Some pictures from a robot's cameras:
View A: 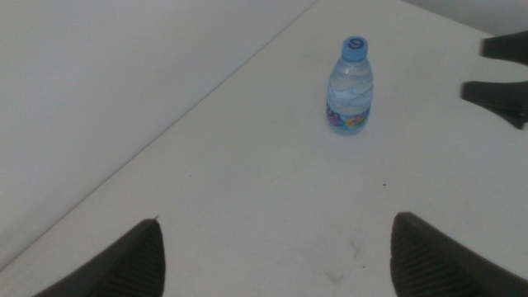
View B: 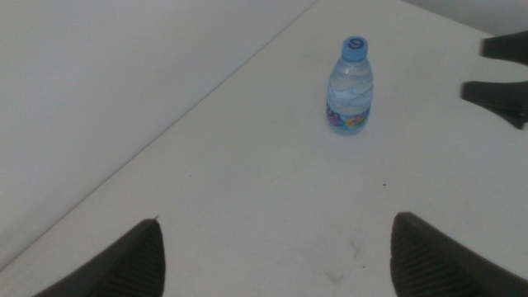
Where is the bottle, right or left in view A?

Right.

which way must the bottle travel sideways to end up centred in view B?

Left.

